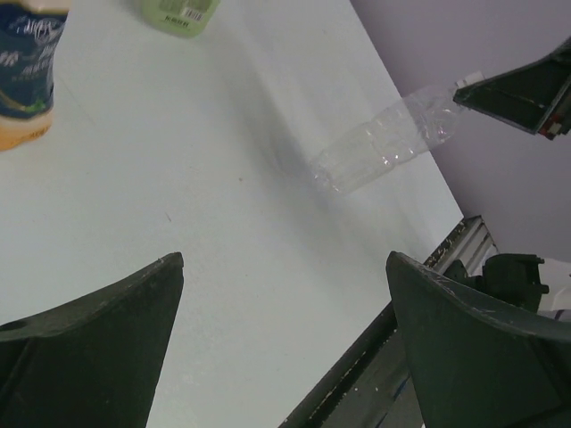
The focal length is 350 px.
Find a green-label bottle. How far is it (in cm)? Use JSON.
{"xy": [185, 18], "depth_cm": 40.5}
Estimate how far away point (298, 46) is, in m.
0.587
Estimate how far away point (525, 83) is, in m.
0.315
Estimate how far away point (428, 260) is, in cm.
63.7
